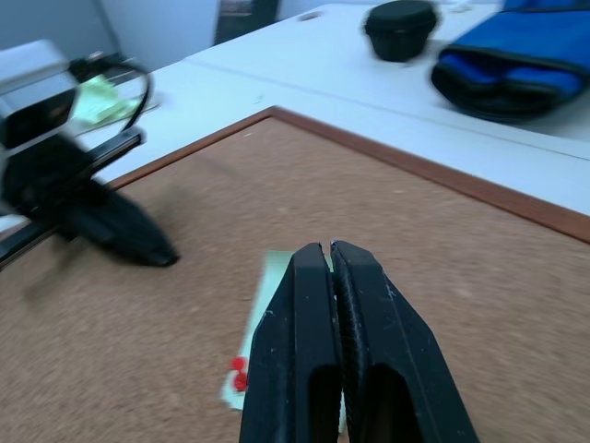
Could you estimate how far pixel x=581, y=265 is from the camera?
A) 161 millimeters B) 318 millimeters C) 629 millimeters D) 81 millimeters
A) 161 millimeters
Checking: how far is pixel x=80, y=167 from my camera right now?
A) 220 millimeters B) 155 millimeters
A) 220 millimeters
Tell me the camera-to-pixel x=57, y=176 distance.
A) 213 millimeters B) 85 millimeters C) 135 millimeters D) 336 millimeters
A) 213 millimeters
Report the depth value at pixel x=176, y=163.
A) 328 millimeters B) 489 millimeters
A) 328 millimeters
